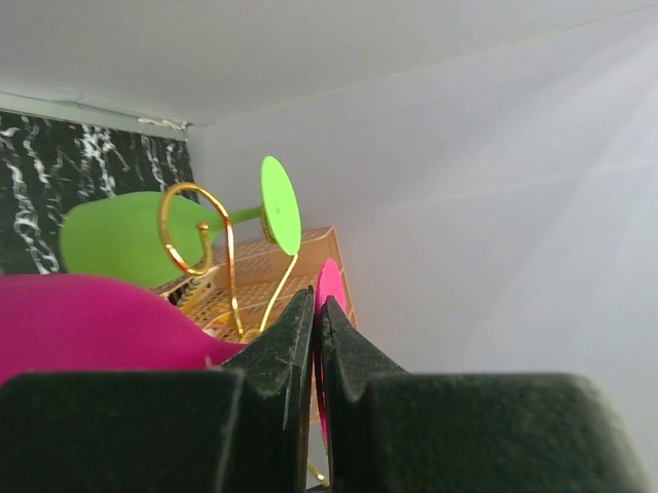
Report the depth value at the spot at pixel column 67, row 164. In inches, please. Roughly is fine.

21 inches

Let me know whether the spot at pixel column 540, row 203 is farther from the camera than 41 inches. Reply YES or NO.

NO

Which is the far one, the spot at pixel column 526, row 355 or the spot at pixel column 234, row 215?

The spot at pixel column 526, row 355

